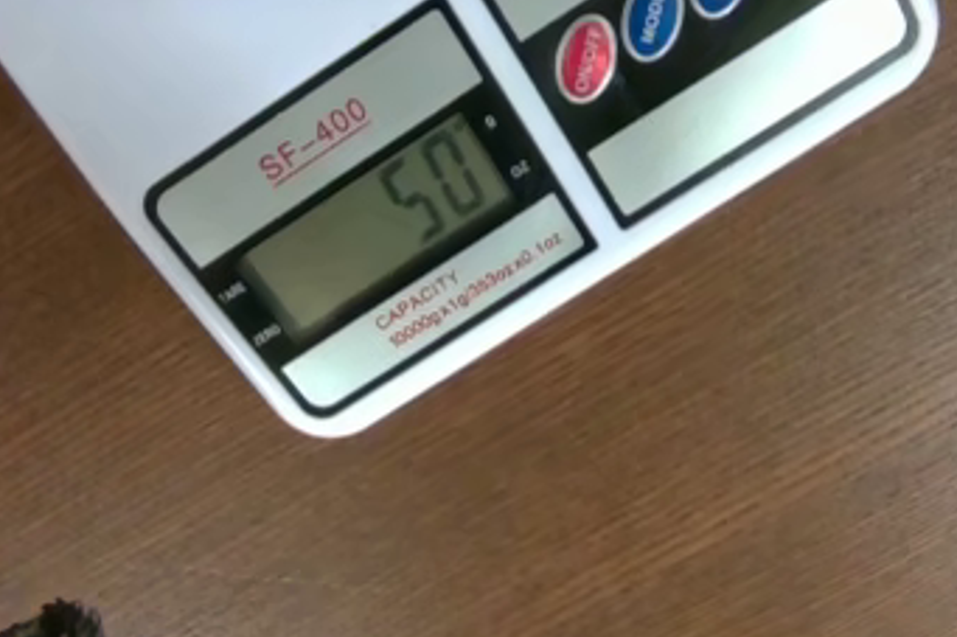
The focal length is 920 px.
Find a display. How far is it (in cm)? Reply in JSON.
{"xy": [430, 192], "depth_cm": 17.5}
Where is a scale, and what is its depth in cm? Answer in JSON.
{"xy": [408, 68], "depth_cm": 16.6}
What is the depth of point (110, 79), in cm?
16.2
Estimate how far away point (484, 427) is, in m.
0.207
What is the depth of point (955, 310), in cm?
20.5
